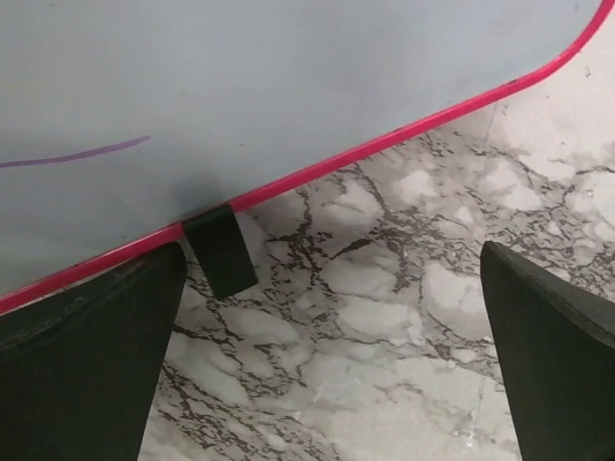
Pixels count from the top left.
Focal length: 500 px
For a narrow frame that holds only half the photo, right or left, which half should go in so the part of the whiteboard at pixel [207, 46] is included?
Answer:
left
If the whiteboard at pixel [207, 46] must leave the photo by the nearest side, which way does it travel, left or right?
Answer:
left
